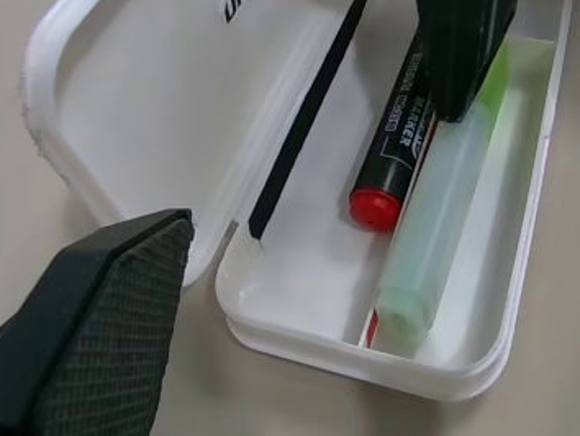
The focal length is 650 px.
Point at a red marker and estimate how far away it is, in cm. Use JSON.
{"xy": [394, 140], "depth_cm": 20.4}
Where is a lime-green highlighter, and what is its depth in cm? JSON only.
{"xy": [446, 223], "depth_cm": 18.9}
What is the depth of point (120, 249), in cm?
7.9
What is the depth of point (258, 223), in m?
0.204
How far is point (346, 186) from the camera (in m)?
0.217
